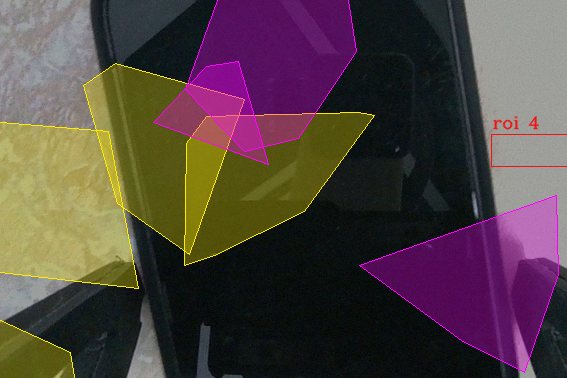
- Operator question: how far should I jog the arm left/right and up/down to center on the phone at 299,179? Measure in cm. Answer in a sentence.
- You'd go 0.6 centimeters left and 2.5 centimeters up.
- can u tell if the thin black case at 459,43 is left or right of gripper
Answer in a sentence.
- For the thin black case at 459,43, it's right.
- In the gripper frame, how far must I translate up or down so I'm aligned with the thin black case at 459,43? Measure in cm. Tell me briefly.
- 5.3 centimeters up in the tool frame.
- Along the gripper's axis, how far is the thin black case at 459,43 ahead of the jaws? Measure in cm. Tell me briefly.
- 1.4 centimeters in the pointing direction.
